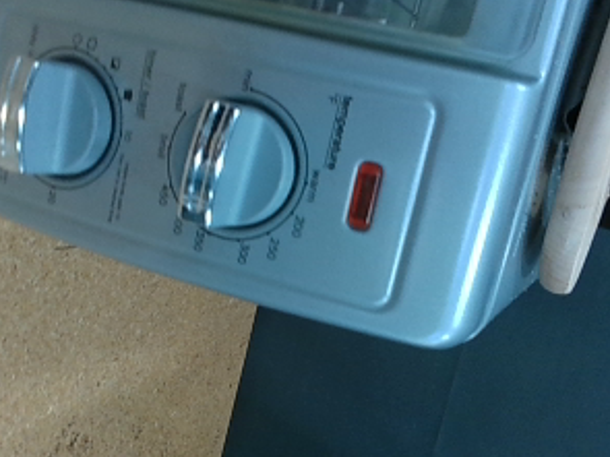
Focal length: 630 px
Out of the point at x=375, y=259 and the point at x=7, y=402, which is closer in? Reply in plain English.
Comparing the point at x=375, y=259 and the point at x=7, y=402, the smaller distance from the camera belongs to the point at x=375, y=259.

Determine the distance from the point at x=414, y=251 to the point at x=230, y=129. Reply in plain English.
From the point at x=414, y=251 to the point at x=230, y=129 it is 0.060 metres.

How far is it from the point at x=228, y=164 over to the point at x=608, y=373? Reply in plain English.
A string stretched from the point at x=228, y=164 to the point at x=608, y=373 would measure 0.379 metres.

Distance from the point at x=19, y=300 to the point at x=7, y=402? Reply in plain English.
Measured in 3D, the distance from the point at x=7, y=402 to the point at x=19, y=300 is 0.062 metres.

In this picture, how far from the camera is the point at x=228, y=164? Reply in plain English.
From where the picture was taken, the point at x=228, y=164 is about 0.168 metres away.

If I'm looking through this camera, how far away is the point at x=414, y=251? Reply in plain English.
The point at x=414, y=251 sits 0.175 metres from the camera.

